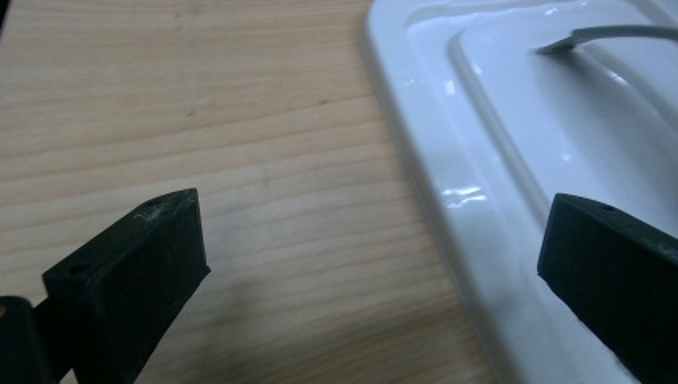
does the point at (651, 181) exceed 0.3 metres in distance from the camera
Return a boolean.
false
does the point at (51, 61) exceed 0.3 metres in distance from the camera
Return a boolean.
false
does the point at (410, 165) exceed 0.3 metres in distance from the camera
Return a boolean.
false
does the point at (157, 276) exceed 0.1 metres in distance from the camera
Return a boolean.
false
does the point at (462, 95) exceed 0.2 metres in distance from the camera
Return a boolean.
false
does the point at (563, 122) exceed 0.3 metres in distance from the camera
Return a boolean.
false
